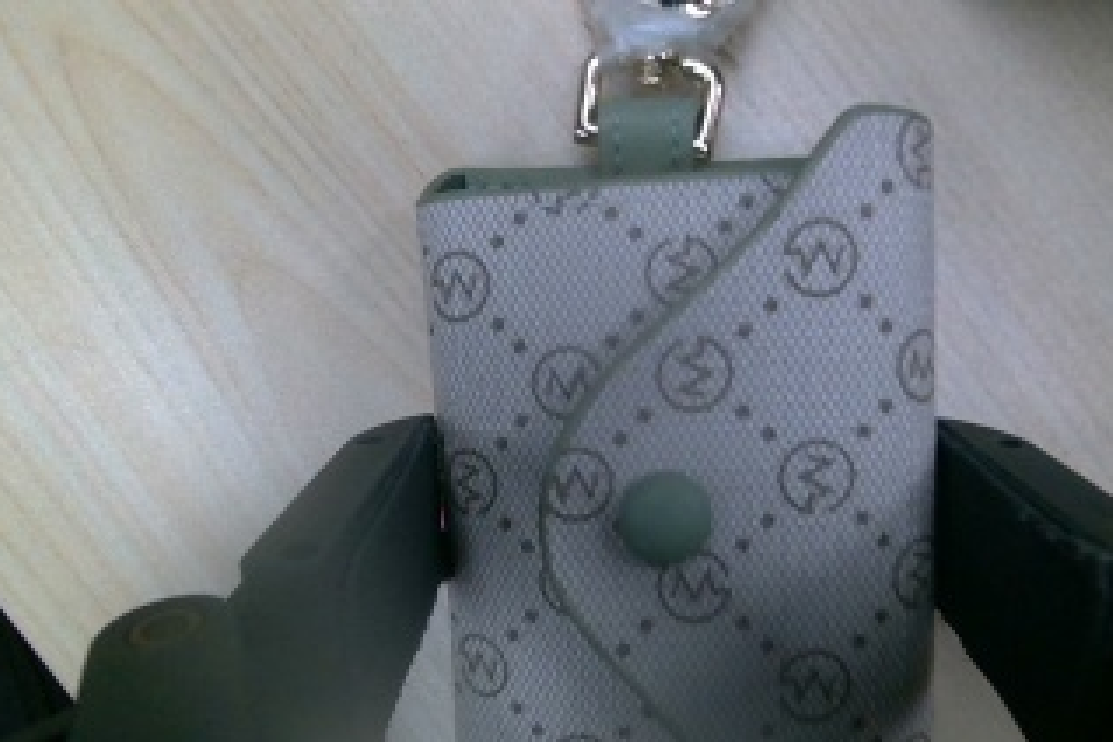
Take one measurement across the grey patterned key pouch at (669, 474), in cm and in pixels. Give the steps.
Actual size ≈ 5.3 cm
Opposite edges: (449, 474), (932, 474)
Size in pixels = 932 - 449 = 483 px
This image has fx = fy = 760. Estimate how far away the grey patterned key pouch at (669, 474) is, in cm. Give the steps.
Distance = focal length · actual size / size in pixels = 760 · 5.3 / 483 = 8.3 cm
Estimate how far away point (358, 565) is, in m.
0.069
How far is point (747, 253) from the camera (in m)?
0.083
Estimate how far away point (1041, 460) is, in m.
0.079
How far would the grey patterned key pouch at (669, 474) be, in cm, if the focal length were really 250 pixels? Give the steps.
Distance = focal length · actual size / size in pixels = 250 · 5.3 / 483 = 2.7 cm
